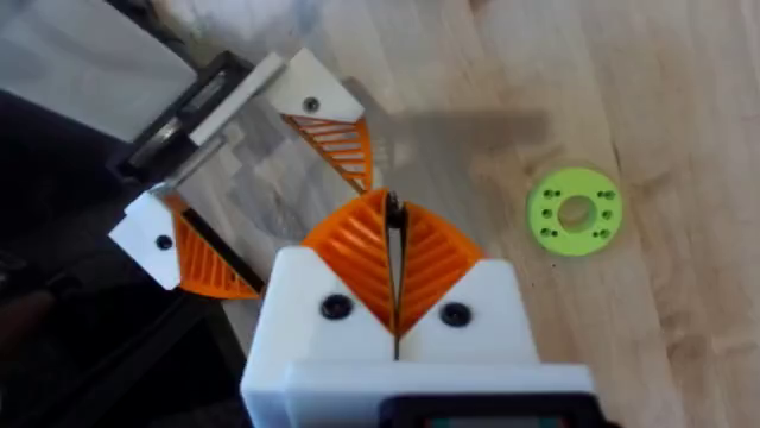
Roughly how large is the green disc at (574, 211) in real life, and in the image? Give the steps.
Real size ≈ 9.0 cm
Endpoints: (527, 211), (622, 211)
Size in the image = 622 - 527 = 95 px
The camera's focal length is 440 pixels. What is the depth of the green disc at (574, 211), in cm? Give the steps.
Distance from the camera = focal length * real size / size in the image = 440 * 9.0 / 95 = 41.7 cm
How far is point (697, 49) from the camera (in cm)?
41.0
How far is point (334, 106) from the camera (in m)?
0.263
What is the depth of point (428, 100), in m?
0.429
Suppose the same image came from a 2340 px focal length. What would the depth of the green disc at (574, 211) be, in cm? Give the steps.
Distance from the camera = focal length * real size / size in the image = 2340 * 9.0 / 95 = 221.7 cm
